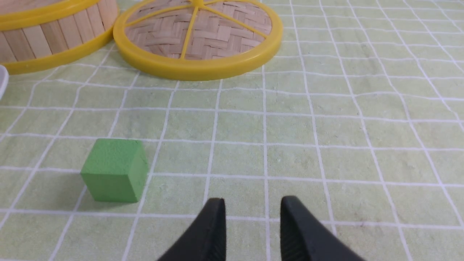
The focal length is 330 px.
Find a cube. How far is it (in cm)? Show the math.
Pixel: (114, 170)
Edge pixels: (81, 169), (148, 172)
Size in the image = sqrt((148 - 81)^2 + (172 - 169)^2) = 67 px
Actual size: about 5.1 cm
Distance = focal length * actual size / size in the image = 330 * 5.1 / 67 = 25.1 cm
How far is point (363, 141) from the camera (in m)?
0.303
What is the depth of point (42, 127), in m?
0.313
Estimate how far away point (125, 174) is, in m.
0.229
